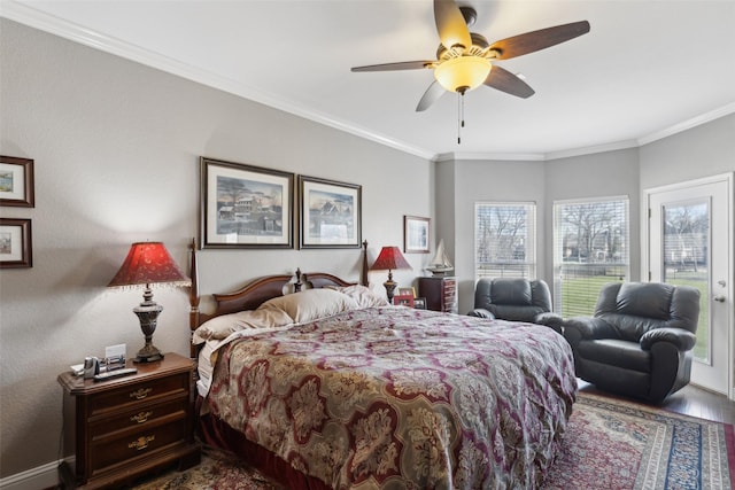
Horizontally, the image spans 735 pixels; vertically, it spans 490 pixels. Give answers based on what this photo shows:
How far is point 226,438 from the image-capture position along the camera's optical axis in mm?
2539

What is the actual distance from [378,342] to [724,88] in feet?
12.6

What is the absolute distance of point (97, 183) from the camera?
2.51m

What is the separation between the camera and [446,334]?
266 cm

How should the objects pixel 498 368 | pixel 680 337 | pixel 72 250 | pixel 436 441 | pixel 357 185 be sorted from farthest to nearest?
pixel 357 185, pixel 680 337, pixel 72 250, pixel 498 368, pixel 436 441

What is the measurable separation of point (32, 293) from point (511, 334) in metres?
3.08

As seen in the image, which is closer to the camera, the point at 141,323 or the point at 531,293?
the point at 141,323

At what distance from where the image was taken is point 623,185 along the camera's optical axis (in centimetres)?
502

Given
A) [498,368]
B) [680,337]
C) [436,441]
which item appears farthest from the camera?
[680,337]

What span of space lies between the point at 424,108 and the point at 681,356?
3.14 m

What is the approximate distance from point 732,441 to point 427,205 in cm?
397

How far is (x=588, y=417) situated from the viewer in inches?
124

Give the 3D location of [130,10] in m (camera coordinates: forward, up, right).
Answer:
(2.25, 1.42, -1.44)

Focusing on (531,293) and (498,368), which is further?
(531,293)

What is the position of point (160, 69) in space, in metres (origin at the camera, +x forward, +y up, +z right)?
(2.80, 1.33, -1.57)

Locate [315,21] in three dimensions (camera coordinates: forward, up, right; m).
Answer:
(2.34, 1.41, -0.33)

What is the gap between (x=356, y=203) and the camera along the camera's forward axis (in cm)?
439

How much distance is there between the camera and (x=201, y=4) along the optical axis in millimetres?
2184

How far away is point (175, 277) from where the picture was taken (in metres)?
2.43

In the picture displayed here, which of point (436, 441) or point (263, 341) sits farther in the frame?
point (263, 341)

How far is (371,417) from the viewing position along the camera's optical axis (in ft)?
5.38

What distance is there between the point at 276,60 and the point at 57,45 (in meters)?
1.36

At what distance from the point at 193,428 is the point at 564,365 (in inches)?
103
